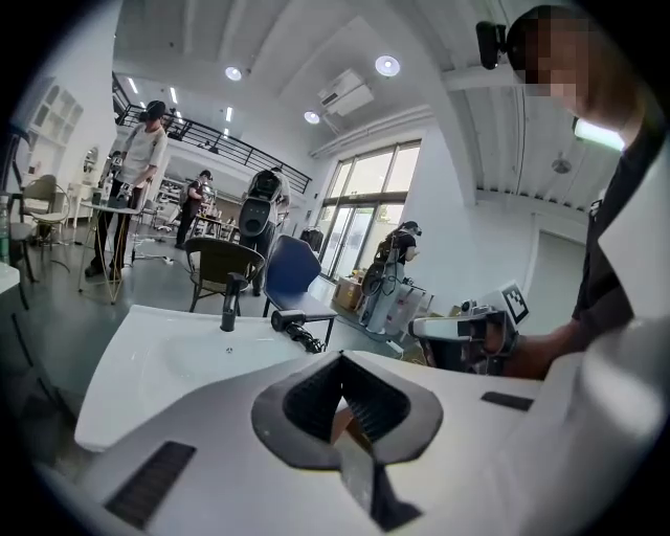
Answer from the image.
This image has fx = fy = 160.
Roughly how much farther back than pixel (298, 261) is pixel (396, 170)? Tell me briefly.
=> Subtracting the depth of pixel (298, 261) from that of pixel (396, 170) gives 2.41 m.
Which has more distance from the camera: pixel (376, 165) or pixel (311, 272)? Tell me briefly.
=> Of pixel (311, 272) and pixel (376, 165), the camera is farther from pixel (376, 165).
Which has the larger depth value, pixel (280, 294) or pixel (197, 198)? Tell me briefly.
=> Between pixel (280, 294) and pixel (197, 198), the greater distance from the camera belongs to pixel (197, 198).
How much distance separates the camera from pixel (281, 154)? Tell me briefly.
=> Looking through the camera, pixel (281, 154) is about 5.06 m away.
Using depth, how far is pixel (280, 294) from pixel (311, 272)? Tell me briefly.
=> The Euclidean distance from pixel (280, 294) to pixel (311, 272) measures 0.32 m.
